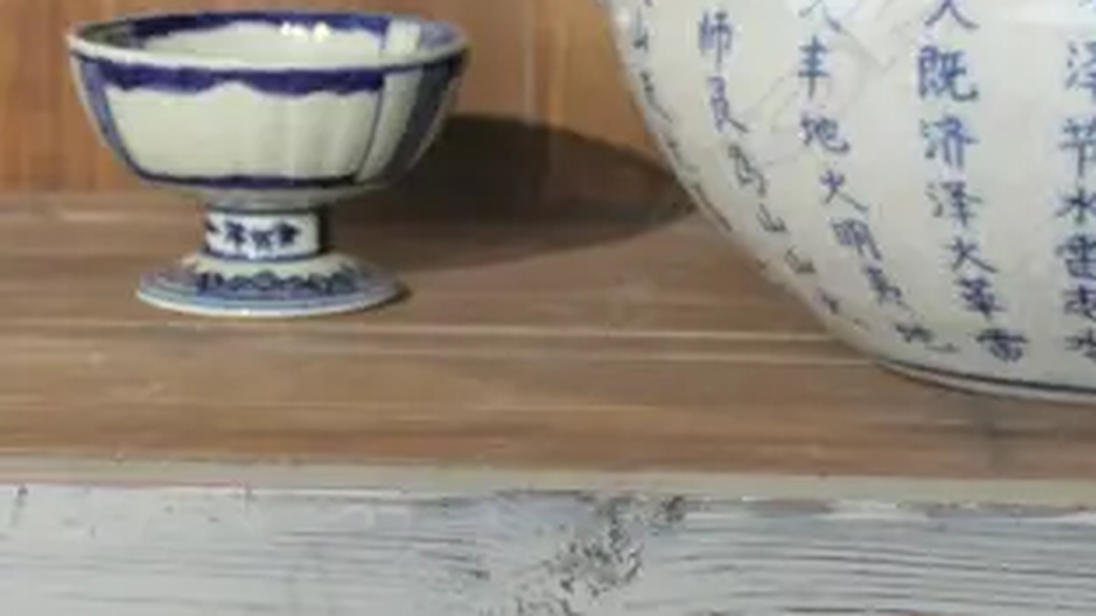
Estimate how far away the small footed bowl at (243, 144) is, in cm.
174.2
